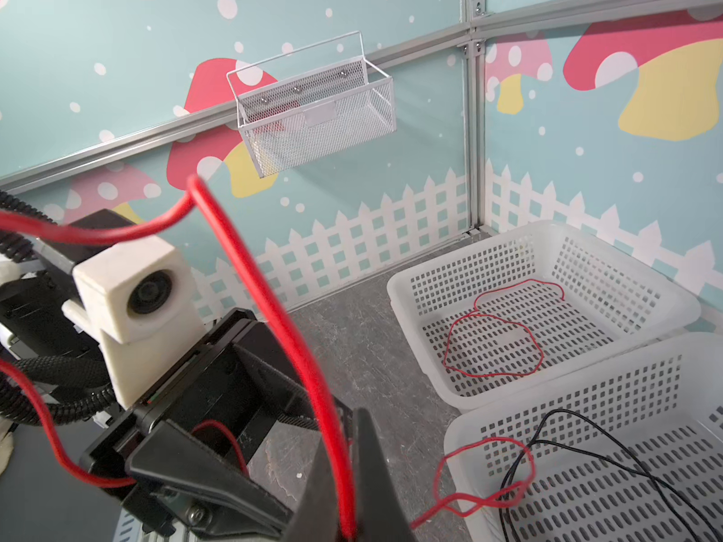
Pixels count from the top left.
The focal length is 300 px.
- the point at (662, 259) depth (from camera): 0.46 meters.
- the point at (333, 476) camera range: 0.07 meters.
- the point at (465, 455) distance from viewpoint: 0.35 meters.
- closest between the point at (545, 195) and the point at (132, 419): The point at (132, 419).
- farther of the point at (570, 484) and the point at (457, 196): The point at (457, 196).
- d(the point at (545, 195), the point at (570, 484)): 0.47 meters.
